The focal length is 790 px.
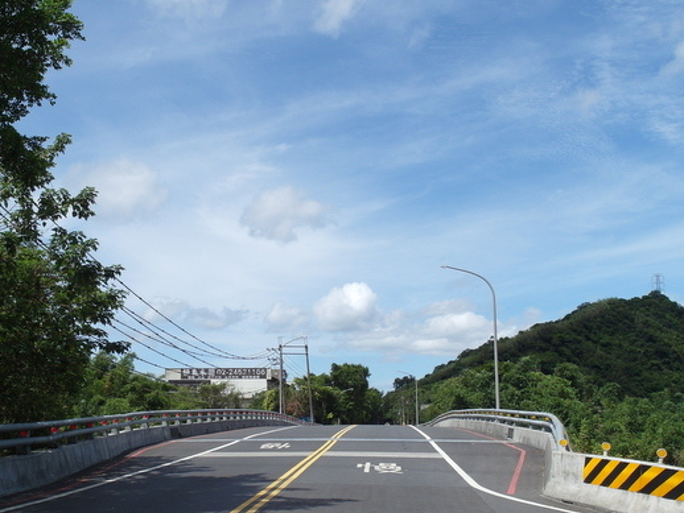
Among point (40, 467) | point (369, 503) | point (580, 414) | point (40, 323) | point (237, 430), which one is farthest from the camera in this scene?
point (580, 414)

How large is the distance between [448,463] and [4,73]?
12.8 m

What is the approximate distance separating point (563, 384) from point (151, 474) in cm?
6210

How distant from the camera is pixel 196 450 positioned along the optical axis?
74.3ft

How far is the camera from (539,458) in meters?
20.1

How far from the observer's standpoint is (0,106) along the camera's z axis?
503 inches

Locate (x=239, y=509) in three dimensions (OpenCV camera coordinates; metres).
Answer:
(-1.49, 3.69, 11.50)

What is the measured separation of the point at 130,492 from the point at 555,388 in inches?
2392

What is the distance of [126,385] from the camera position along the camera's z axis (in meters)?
59.9

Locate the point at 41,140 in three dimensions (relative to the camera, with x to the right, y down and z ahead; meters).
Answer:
(-5.30, -2.05, 13.93)

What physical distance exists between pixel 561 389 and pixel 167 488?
6092 cm

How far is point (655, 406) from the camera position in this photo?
68.4m

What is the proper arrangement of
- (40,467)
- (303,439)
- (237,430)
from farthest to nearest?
(237,430), (303,439), (40,467)

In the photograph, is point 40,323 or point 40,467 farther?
point 40,323

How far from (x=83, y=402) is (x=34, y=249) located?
2801 centimetres

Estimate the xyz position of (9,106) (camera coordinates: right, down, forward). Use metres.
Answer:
(-5.49, -2.49, 13.04)

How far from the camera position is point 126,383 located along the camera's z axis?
60.9 m

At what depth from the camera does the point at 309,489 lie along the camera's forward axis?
1390 centimetres

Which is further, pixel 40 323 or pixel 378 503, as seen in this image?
pixel 40 323

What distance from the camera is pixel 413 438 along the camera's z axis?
2750 centimetres

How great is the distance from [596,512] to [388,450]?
1024cm

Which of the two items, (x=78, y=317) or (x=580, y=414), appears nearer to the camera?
(x=78, y=317)

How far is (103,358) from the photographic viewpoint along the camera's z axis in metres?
61.9
